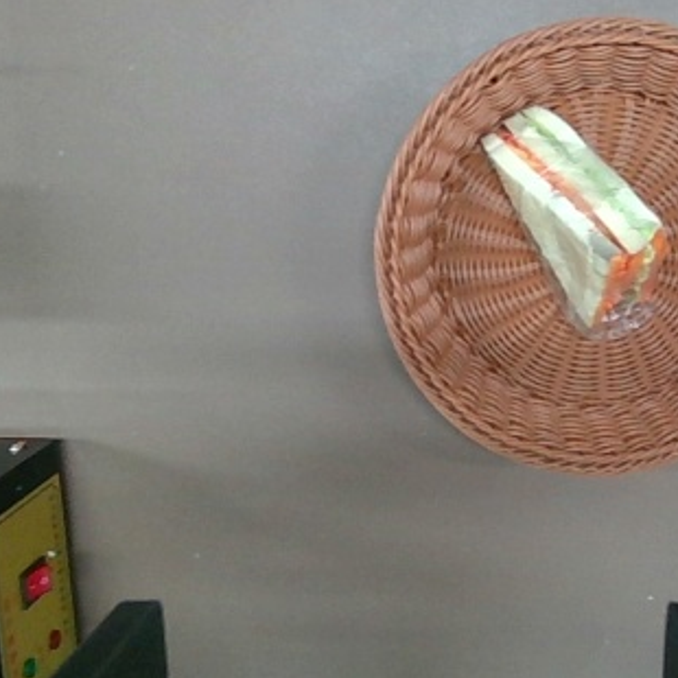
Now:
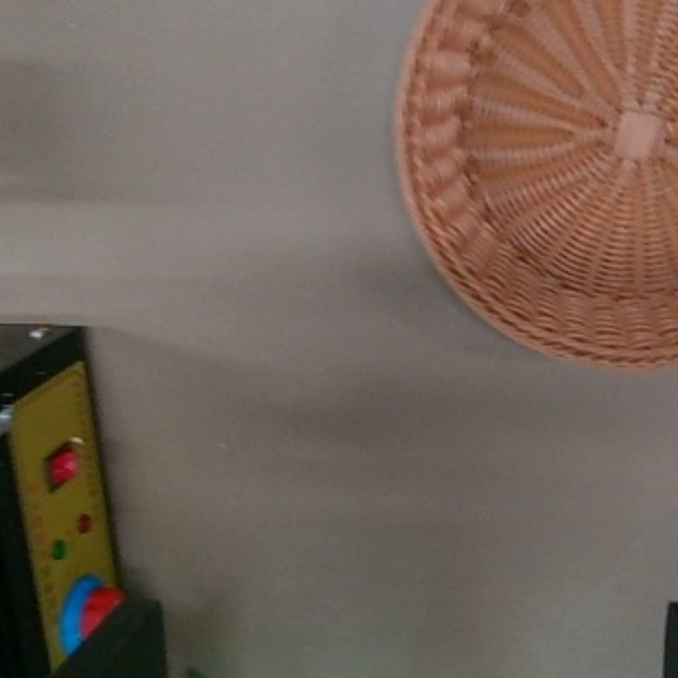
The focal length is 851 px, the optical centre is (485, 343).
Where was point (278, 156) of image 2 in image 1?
[259, 274]
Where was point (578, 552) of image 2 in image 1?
[549, 652]
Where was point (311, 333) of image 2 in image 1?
[288, 442]
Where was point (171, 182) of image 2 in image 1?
[153, 299]
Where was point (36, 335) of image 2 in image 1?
[13, 450]
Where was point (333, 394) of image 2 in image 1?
[308, 502]
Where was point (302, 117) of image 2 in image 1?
[283, 238]
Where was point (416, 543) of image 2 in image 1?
[389, 648]
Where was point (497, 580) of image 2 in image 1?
out of view
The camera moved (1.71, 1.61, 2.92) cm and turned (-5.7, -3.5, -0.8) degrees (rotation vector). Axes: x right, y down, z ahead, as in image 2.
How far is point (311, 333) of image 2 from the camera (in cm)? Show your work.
In image 1: (288, 442)
Lens distortion: small
Without the rotation = (288, 442) rotated by (5.7, 3.5, 0.8) degrees = (342, 354)
Disparity in x = 342 - 311 = 31 px
Pixels from centre = 342 - 485 = -143 px
Depth = (focal length * move right - pixels from centre * move ahead) / disparity = (851 * 1.71 - (-143) * 2.92) / 31 = (1455.21 - (-417.56)) / 31 = 1872.77 / 31 = 60.4 cm
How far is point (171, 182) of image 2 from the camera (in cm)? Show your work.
In image 1: (153, 299)
Lens distortion: small
Without the rotation = (153, 299) rotated by (5.7, 3.5, 0.8) degrees = (210, 211)
Disparity in x = 210 - 171 = 39 px
Pixels from centre = 210 - 485 = -275 px
Depth = (focal length * move right - pixels from centre * move ahead) / disparity = (851 * 1.71 - (-275) * 2.92) / 39 = (1455.21 - (-803)) / 39 = 2258.21 / 39 = 57.9 cm
